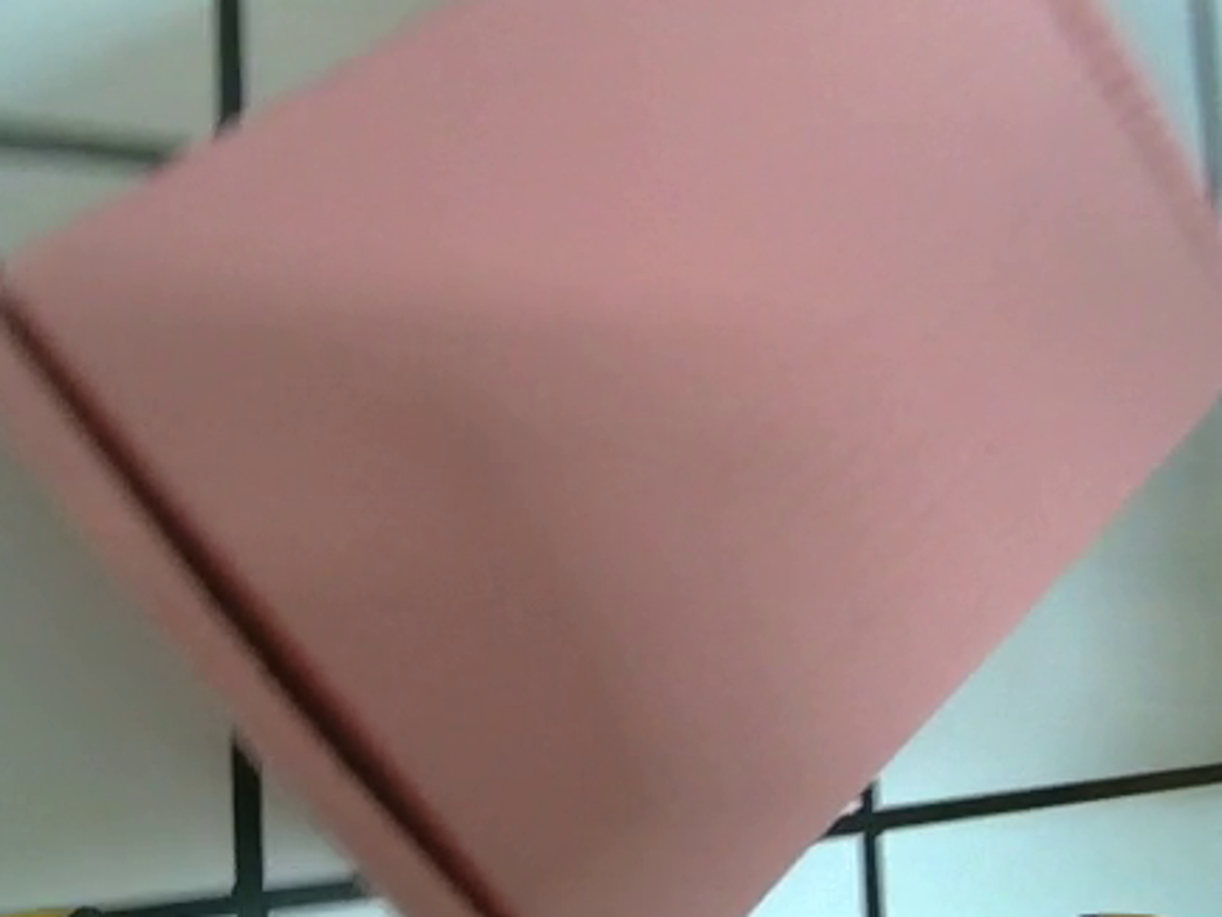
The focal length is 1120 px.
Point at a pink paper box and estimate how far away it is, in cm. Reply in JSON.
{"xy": [588, 413], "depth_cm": 12.6}
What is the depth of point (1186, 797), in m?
0.21
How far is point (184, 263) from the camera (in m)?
0.11
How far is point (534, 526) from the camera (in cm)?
12.2
